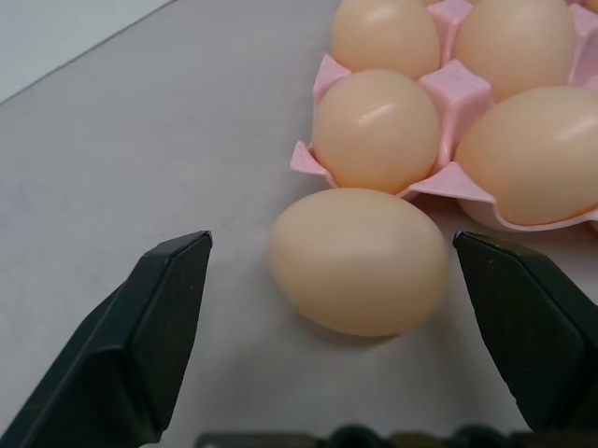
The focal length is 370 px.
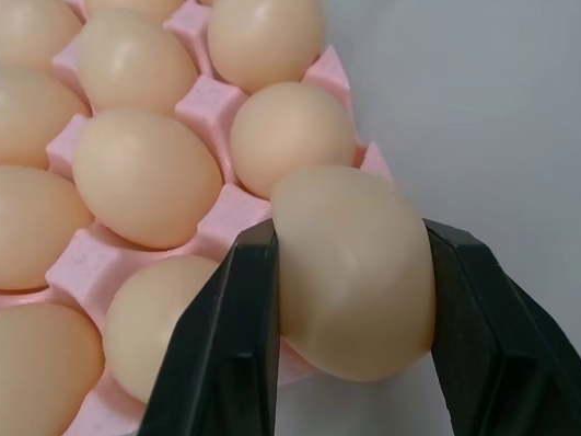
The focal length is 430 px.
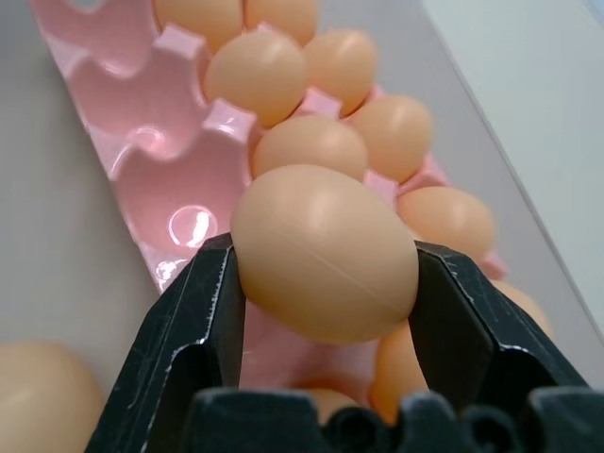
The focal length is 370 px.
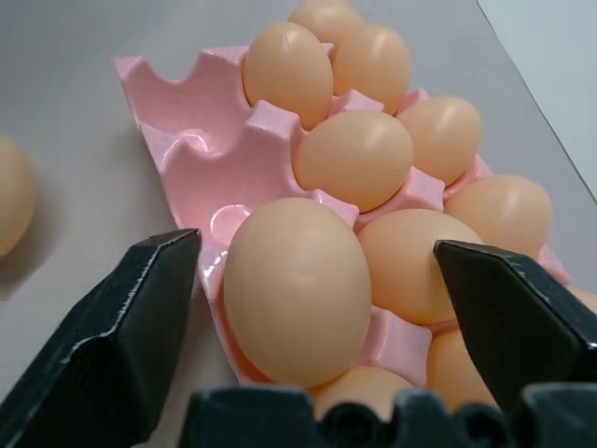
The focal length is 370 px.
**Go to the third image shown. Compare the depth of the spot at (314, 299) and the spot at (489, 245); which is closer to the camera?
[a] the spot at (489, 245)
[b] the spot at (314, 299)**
[b]

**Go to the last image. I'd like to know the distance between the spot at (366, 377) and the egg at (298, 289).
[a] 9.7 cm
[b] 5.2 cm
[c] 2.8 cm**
[c]

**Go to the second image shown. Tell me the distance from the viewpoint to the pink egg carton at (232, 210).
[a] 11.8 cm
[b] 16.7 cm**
[a]

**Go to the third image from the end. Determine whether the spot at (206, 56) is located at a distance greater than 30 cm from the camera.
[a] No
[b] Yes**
[a]

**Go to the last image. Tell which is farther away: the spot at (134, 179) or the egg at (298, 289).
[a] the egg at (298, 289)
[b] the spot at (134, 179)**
[b]

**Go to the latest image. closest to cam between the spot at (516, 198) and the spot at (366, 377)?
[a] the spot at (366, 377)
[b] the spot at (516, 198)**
[a]

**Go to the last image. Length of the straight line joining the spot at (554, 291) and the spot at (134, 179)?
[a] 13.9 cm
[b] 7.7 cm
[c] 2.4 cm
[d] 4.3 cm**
[a]

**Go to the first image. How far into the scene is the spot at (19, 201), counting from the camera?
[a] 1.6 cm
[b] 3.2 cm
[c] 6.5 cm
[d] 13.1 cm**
[d]

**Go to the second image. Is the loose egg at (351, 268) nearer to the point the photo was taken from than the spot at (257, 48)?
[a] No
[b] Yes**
[b]

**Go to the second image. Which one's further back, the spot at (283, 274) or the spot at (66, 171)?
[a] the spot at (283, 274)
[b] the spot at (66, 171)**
[b]

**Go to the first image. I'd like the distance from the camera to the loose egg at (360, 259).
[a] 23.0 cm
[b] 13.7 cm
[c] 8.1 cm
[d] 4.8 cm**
[c]

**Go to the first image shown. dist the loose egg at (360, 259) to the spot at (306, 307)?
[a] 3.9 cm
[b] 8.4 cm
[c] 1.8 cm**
[c]

